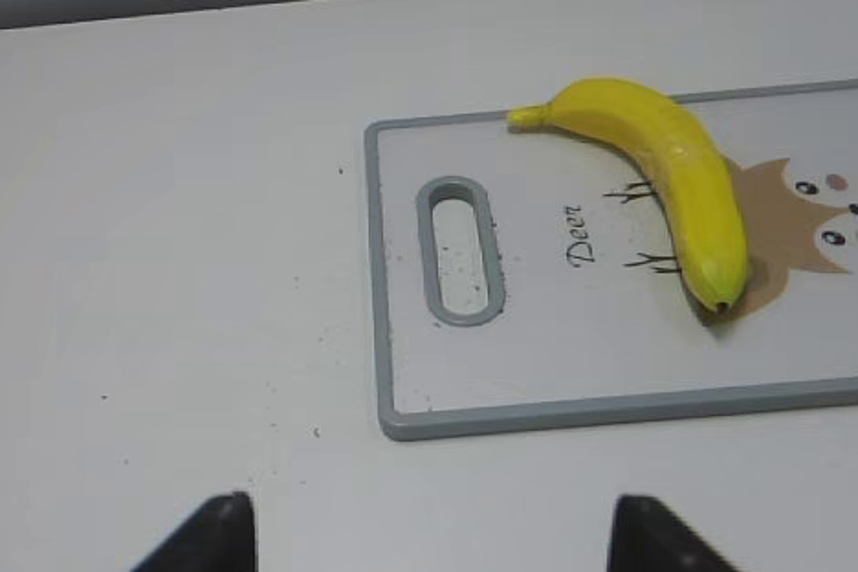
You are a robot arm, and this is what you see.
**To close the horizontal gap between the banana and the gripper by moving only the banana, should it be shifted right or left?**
left

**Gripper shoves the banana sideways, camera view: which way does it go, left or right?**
right

